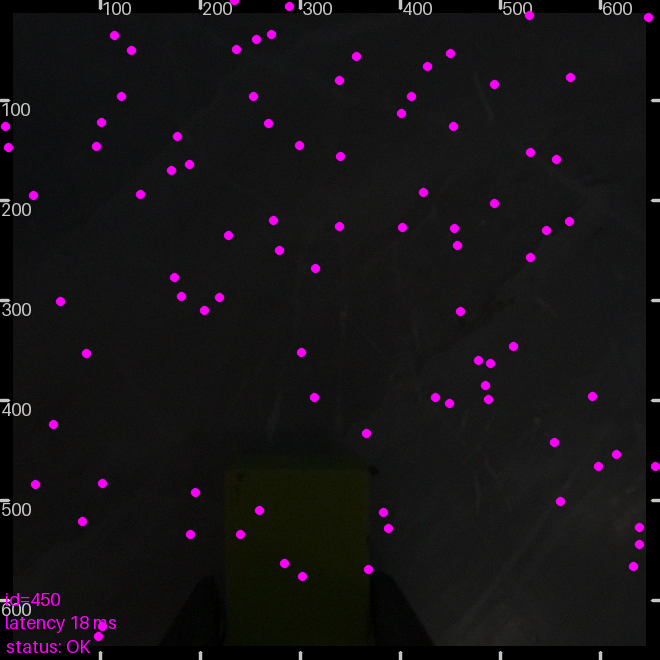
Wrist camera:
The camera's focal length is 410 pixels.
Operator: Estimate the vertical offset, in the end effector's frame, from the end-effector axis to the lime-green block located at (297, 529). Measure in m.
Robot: 0.021 meters up
